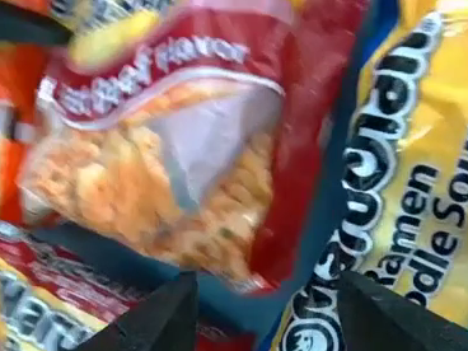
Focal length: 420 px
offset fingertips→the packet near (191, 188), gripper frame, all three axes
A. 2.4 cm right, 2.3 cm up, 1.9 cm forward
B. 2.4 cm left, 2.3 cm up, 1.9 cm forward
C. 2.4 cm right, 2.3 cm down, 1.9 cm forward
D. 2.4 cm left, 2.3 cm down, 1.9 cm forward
B. 2.4 cm left, 2.3 cm up, 1.9 cm forward
